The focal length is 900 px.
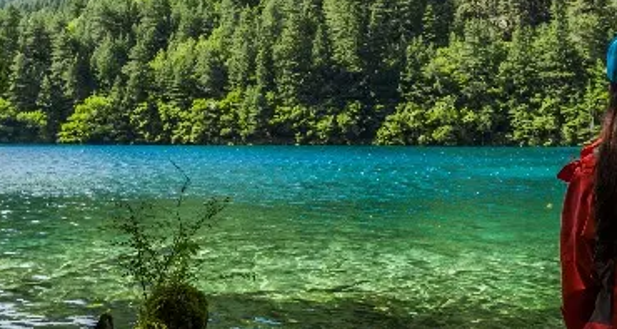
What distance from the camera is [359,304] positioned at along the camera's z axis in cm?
1615

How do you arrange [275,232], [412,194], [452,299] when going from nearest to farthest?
[452,299], [275,232], [412,194]

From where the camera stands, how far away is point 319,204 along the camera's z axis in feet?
124

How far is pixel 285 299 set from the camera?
16622mm

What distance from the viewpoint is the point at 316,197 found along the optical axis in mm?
41400

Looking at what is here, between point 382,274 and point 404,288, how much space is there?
1.77 metres

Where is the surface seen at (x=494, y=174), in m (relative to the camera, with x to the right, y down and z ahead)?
(12.10, 0.65, 58.18)

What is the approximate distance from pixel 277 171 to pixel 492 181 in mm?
17730

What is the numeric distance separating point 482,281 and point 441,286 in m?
1.02

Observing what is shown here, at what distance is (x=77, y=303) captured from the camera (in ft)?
53.5

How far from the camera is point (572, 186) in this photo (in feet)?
10.4

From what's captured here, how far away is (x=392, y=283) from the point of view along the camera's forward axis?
1857 cm

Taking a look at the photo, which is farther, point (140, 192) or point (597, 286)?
point (140, 192)

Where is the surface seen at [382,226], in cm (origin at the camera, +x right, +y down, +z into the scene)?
(246, 204, 2973)

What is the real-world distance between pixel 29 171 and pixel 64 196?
2451cm

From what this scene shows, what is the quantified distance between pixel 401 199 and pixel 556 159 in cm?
3953

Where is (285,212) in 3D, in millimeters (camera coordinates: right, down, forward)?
(-832, 1820, 34109)

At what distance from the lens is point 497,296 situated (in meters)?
16.7

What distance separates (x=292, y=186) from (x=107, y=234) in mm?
22488

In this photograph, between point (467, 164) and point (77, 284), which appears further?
point (467, 164)

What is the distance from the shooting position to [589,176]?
3148 millimetres

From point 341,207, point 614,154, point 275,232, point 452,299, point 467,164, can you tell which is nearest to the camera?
point 614,154

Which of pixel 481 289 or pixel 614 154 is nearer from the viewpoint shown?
pixel 614 154
